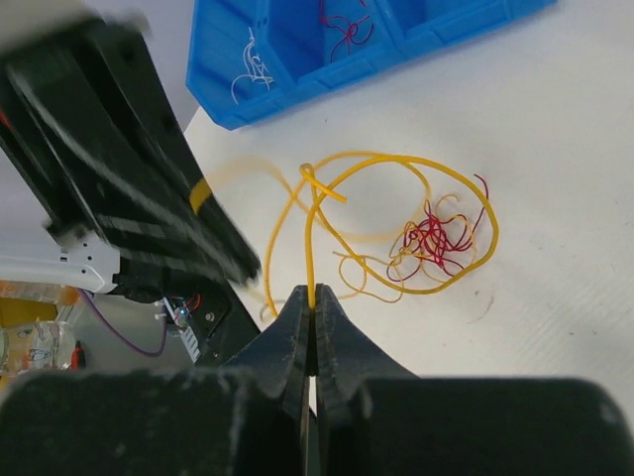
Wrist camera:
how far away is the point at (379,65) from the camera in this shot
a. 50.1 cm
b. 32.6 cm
a.
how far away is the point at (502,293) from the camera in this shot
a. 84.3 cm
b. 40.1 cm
b.
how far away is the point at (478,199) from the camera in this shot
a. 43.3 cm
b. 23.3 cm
a.
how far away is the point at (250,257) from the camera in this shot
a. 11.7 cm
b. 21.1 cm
b.
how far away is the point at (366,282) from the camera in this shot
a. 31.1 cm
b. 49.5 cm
b.
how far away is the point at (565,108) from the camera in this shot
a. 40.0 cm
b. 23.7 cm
a.
